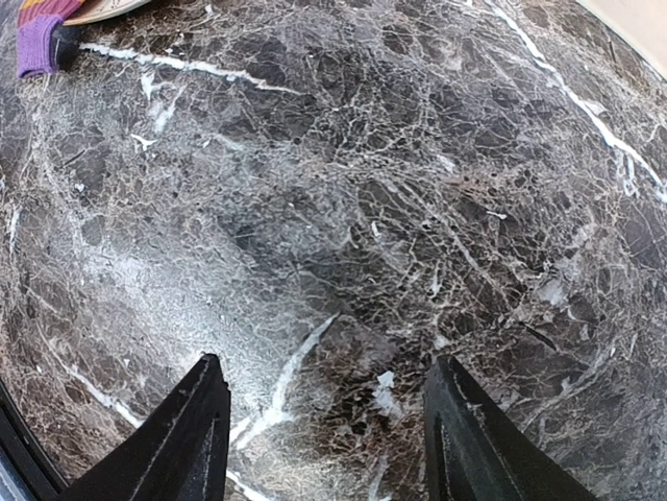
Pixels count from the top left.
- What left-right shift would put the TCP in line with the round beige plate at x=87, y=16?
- 14.7 cm left, more or less.
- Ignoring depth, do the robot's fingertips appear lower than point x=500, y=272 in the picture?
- Yes.
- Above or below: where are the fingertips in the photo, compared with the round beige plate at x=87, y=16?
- The fingertips appear below the round beige plate at x=87, y=16 in the photo.
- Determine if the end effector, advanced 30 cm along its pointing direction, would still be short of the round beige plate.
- no
